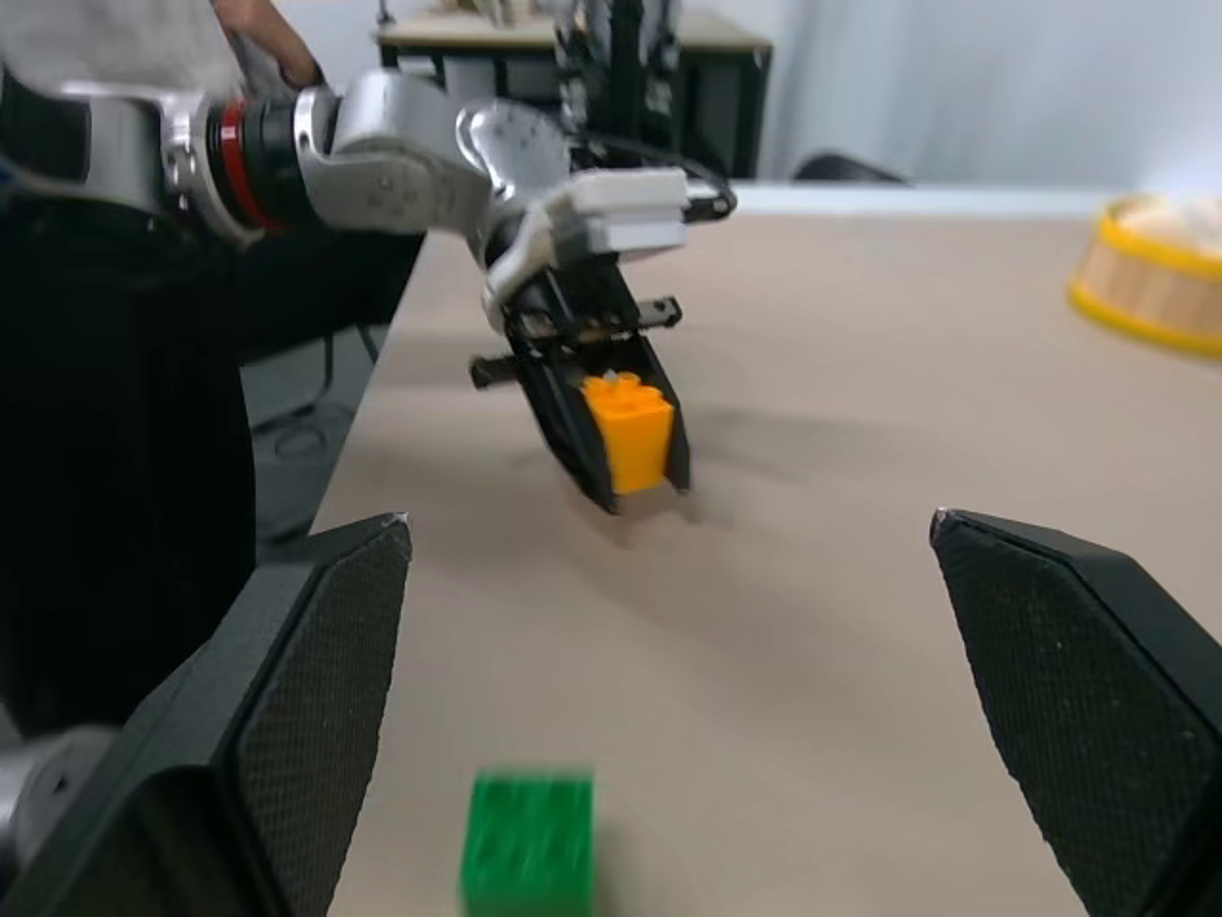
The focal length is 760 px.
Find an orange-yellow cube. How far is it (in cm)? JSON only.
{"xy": [631, 430], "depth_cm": 29.6}
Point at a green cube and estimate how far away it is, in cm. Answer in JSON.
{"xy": [526, 866], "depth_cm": 16.5}
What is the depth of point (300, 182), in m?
0.338
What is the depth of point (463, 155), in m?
0.335
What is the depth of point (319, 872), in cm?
6.9
